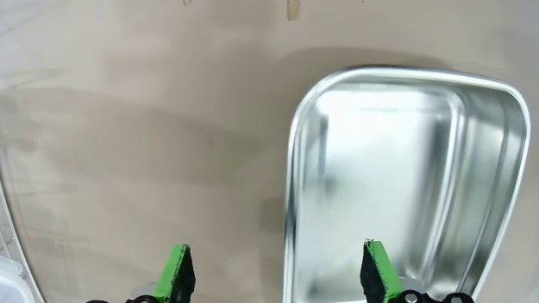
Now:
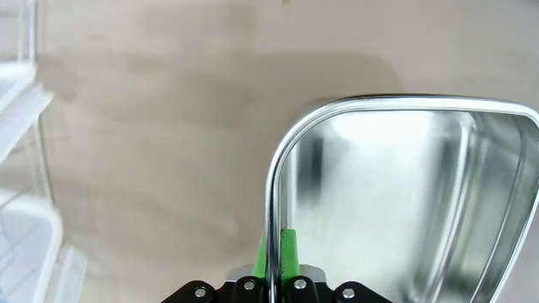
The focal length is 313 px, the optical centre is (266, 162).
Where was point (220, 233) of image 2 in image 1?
[220, 298]
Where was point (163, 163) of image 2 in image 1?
[146, 226]
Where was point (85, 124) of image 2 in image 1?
[50, 179]
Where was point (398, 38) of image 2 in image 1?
[438, 62]
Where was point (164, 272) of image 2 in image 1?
out of view
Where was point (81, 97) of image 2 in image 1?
[41, 146]
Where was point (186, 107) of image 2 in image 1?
[169, 160]
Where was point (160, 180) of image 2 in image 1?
[145, 244]
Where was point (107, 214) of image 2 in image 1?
[88, 277]
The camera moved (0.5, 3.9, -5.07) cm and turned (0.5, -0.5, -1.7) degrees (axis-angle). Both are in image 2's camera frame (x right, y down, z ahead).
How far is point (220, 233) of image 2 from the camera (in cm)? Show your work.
In image 1: (220, 298)
Lens distortion: too large to triangulate
Estimated depth ≈ 26.2 cm
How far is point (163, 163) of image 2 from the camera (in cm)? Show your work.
In image 1: (146, 226)
Lens distortion: too large to triangulate
Estimated depth ≈ 23.9 cm
